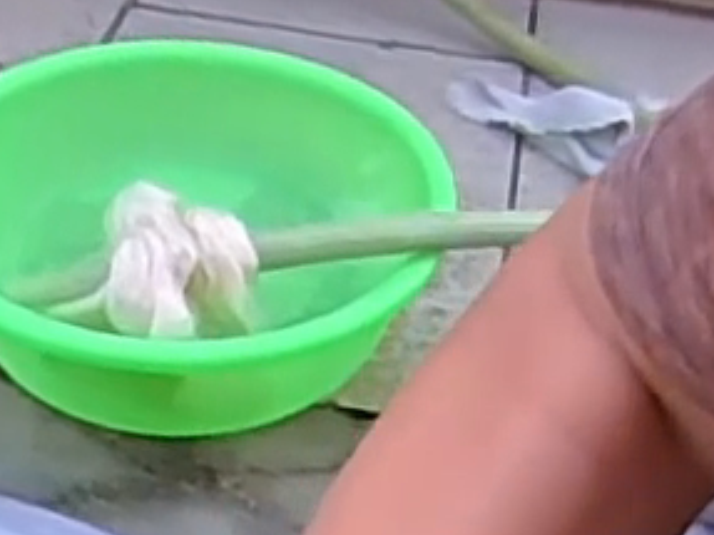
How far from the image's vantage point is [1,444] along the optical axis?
76.1 cm

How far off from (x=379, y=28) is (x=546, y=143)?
224 millimetres

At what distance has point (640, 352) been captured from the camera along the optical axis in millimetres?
278

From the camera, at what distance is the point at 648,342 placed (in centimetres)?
27.6

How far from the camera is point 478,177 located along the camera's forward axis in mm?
1015

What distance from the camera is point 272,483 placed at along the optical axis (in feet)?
2.432

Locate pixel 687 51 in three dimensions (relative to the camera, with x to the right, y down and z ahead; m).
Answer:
(0.291, -0.190, 1.246)

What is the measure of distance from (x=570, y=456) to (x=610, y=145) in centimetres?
72.8

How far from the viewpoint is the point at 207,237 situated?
2.313 feet

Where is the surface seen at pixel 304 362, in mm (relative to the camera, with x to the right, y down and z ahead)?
(-25, 46, 700)

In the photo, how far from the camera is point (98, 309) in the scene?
27.15 inches

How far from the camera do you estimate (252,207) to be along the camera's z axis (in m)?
0.875

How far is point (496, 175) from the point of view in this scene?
101.5cm

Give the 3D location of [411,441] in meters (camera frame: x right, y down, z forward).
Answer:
(0.011, 0.036, 0.295)

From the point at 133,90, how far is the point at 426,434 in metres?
0.625
